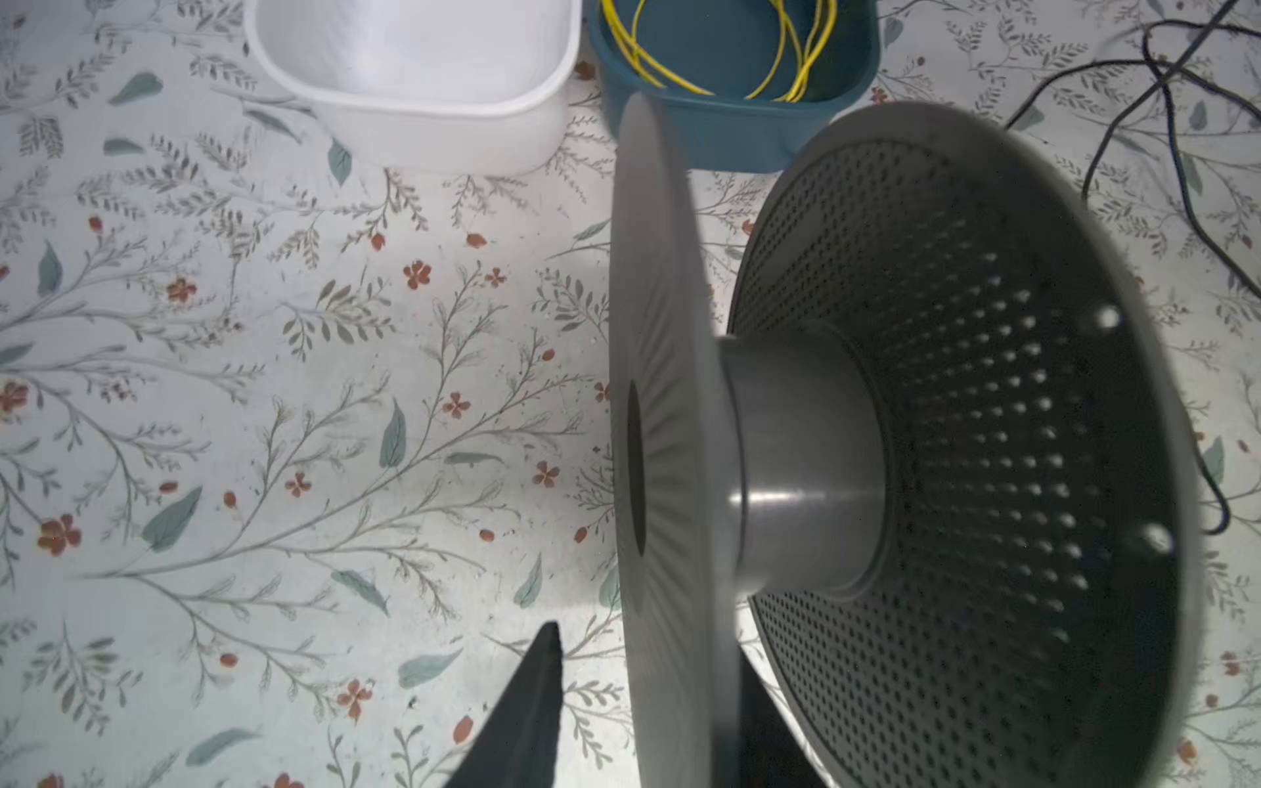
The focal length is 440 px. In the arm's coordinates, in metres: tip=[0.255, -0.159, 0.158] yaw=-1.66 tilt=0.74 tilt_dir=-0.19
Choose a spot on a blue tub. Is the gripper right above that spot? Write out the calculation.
Blue tub: pixel (737, 137)
Going straight down, the gripper lands at: (601, 574)
Error right in the image ≈ 0.073 m
Error up in the image ≈ 0.225 m
Image right, in the arm's axes = (cos(yaw), sin(yaw)) = (cos(-1.66), sin(-1.66)) = (-0.089, -0.996)
Image up, in the arm's axes = (-sin(yaw), cos(yaw)) = (0.996, -0.089)
Move = error right · image right + error up · image up = 0.073 · (-0.089, -0.996) + 0.225 · (0.996, -0.089) = (0.218, -0.093) m
Target = tip + move = (0.255, -0.159) + (0.218, -0.093) = (0.473, -0.252) m
Distance to move = √(0.218² + (-0.093)²) = 0.237 m
Lined up (within 0.02 m)? 0.237 ≥ 0.02, so no
